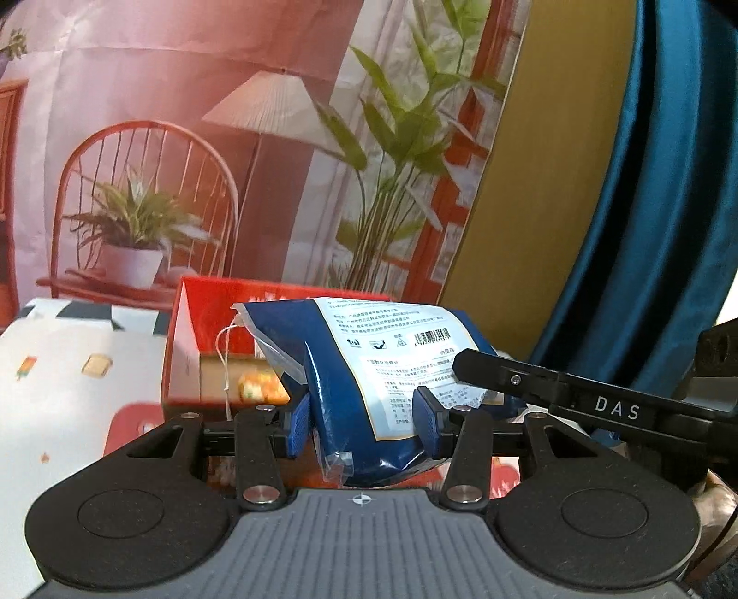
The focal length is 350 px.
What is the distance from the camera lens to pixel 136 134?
1.552ft

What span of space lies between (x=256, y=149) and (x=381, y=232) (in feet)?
1.037

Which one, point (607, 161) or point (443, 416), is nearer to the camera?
point (443, 416)

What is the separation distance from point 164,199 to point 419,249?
55.8cm

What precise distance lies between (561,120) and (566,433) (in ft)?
2.784

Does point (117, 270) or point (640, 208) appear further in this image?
point (117, 270)

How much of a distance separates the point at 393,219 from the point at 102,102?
66.3cm

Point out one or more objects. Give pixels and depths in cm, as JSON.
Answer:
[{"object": "open red box", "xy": [208, 323], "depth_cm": 42.2}, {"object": "tabletop", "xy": [69, 378], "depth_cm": 31.4}]

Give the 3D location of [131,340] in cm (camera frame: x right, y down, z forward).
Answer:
(-34.4, 4.4, 42.9)

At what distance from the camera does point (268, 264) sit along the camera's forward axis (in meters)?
0.691

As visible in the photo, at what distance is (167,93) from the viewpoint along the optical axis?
458 mm

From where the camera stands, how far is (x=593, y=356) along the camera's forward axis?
1.867 ft

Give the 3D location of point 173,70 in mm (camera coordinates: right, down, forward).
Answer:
(-344, -434, 440)

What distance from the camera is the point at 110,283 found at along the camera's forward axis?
22.81 inches

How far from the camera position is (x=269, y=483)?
0.063 m

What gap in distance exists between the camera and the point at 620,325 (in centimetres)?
51.7

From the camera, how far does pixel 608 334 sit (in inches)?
21.35

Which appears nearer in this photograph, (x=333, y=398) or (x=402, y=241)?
(x=333, y=398)
